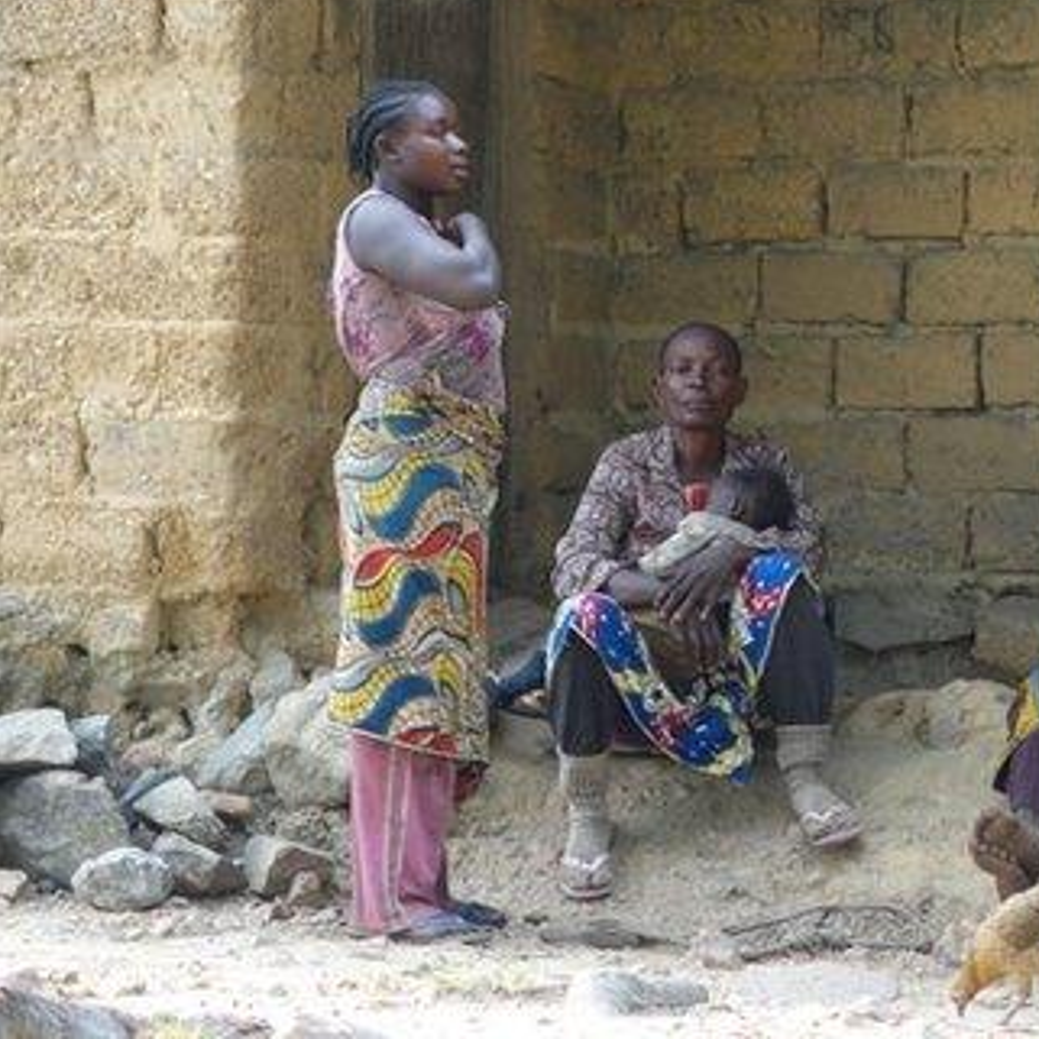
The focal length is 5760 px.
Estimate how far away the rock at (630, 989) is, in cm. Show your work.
Opposite edges: (568, 992), (710, 992)
True span ≈ 26.2 cm
Apparent span = 710 − 568 = 142 px
Depth = focal length × true span / apparent span = 5760 × 26.2 / 142 = 1062.8 cm
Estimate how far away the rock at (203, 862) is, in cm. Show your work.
Opposite edges: (150, 847), (245, 887)
True span ≈ 22.8 cm
Apparent span = √((245 − 150)² + (887 − 847)²) = 103 px
Depth = focal length × true span / apparent span = 5760 × 22.8 / 103 = 1275.0 cm
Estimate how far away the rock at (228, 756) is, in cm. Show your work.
Opposite edges: (251, 714), (250, 793)
True span ≈ 18.4 cm
Apparent span = √((251 − 250)² + (793 − 714)²) = 79 px
Depth = focal length × true span / apparent span = 5760 × 18.4 / 79 = 1341.6 cm
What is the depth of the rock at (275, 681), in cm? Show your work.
Opposite edges: (249, 694), (297, 663)
True span ≈ 13.5 cm
Apparent span = √((297 − 249)² + (694 − 663)²) = 57 px
Depth = focal length × true span / apparent span = 5760 × 13.5 / 57 = 1364.2 cm
